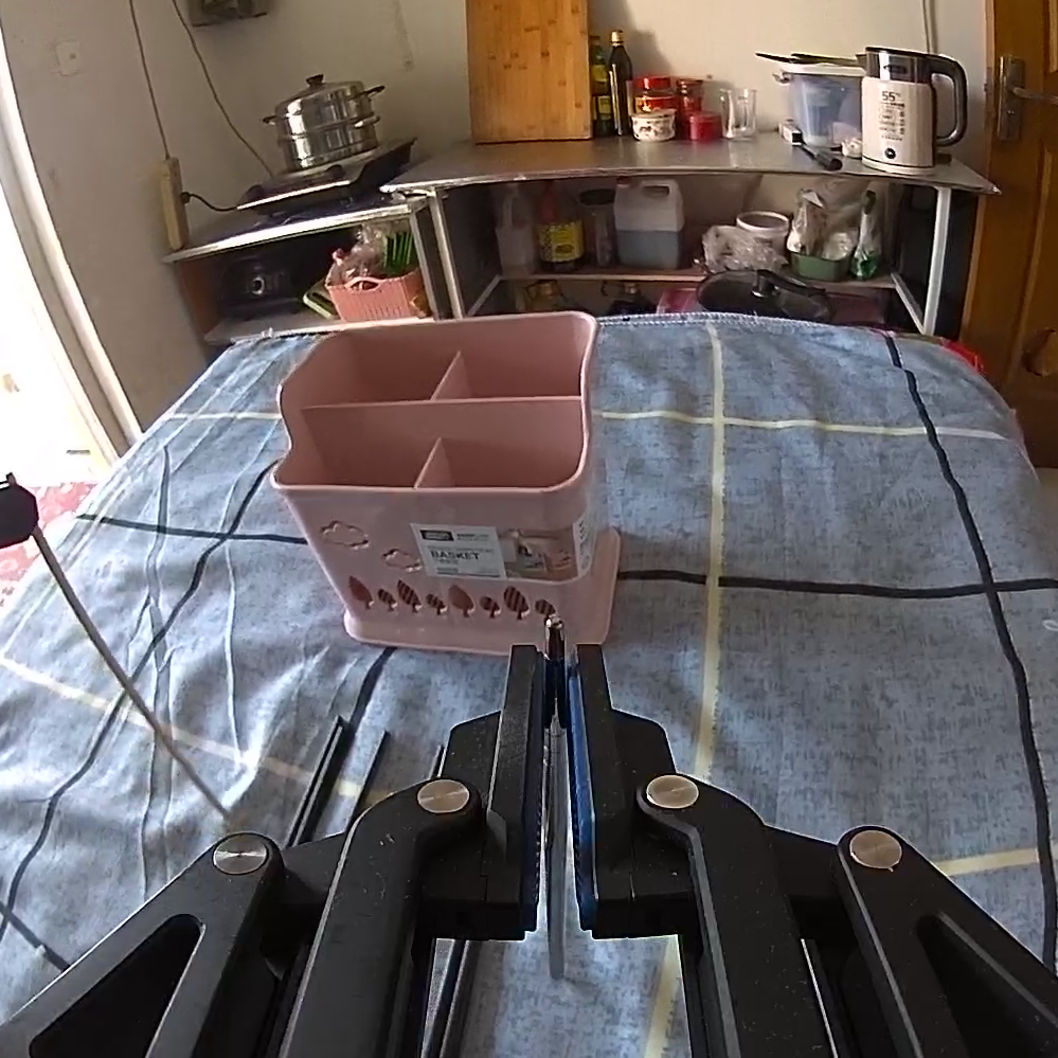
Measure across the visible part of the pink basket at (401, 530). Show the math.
True size ≈ 17.1 cm
Edges: (425, 323), (460, 650)
Size in pixels = √((460 − 425)² + (650 − 323)²) = 329 px
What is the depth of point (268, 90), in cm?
146.8
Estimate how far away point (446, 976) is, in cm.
20.5
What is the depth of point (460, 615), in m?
0.324
